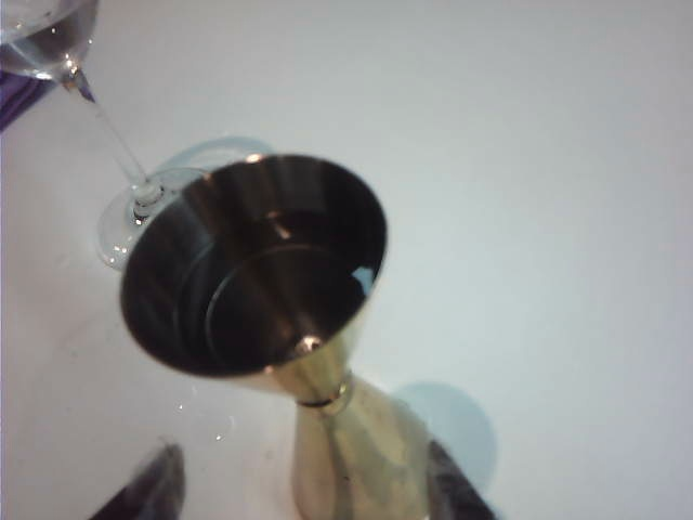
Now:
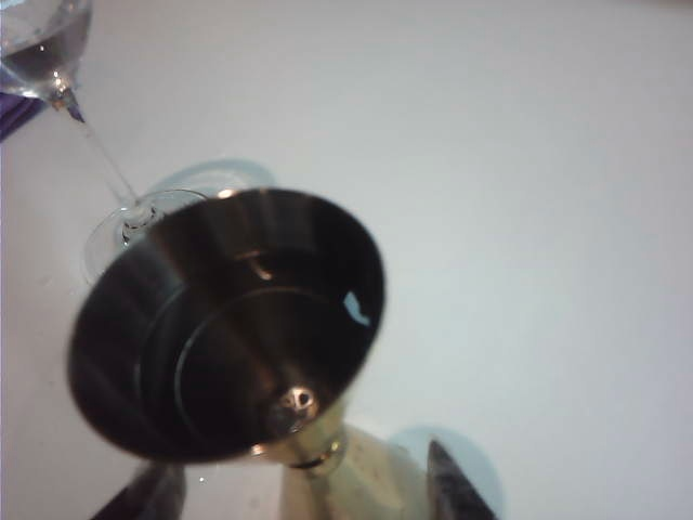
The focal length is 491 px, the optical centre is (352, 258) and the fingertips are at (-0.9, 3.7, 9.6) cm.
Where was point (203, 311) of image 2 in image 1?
[228, 265]
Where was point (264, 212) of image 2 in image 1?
[282, 177]
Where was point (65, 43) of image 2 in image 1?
[76, 25]
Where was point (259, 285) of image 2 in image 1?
[277, 242]
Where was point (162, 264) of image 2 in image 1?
[196, 221]
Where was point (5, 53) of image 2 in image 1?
[18, 36]
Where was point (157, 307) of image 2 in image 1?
[191, 259]
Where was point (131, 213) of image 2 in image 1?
[142, 191]
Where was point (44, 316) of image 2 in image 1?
[63, 292]
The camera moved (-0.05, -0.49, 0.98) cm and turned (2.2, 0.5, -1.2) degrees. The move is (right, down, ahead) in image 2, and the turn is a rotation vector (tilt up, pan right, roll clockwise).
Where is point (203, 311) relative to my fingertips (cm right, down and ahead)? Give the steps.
In image 1: (228, 265)
Lens distortion: small
With the camera's turn undone = (228, 265) rotated by (-2.2, -0.5, 1.2) degrees = (223, 281)
Disparity in y = 281 − 311 = -30 px
Pixels from centre = 281 − 258 = 23 px
Depth = (focal length × move down − pixels from centre × move ahead) ÷ disparity = (491 × (-0.49) − 23 × 0.98) ÷ (-30) = (-240.59 − 22.54) ÷ (-30) = -263.13 ÷ (-30) = 8.8 cm
Right of the camera = (x − centre x) × depth ÷ focal length = (203 − 352) × 8.8 ÷ 491 = -2.7 cm
Down from the camera = (y − centre y) × depth ÷ focal length = (311 − 258) × 8.8 ÷ 491 = 0.9 cm
From the fingertips = (right, down, depth) − fingertips = (-2.7, 0.9, 8.8) − (-0.9, 3.7, 9.6) = (-1.8, -2.8, -0.8) cm
Between the fingers? no
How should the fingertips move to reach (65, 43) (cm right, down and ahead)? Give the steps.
In image 1: (76, 25)
Lens distortion: small
With the camera's turn undone = (76, 25) rotated by (-2.2, -0.5, 1.2) degrees = (80, 41)
Disparity in x = 80 − 65 = 15 px
Pixels from centre = 80 − 352 = -272 px
Depth = (focal length × move right − pixels from centre × move ahead) ÷ disparity = (491 × (-0.05) − (-272) × 0.98) ÷ 15 = (-24.55 − (-266.56)) ÷ 15 = 242.01 ÷ 15 = 16.1 cm
Right of the camera = (x − centre x) × depth ÷ focal length = (65 − 352) × 16.1 ÷ 491 = -9.4 cm
Down from the camera = (y − centre y) × depth ÷ focal length = (43 − 258) × 16.1 ÷ 491 = -7.0 cm
From the fingertips = (right, down, depth) − fingertips = (-9.4, -7.0, 16.1) − (-0.9, 3.7, 9.6) = (-8.5, -10.7, 6.5) cm
Between the fingers? no
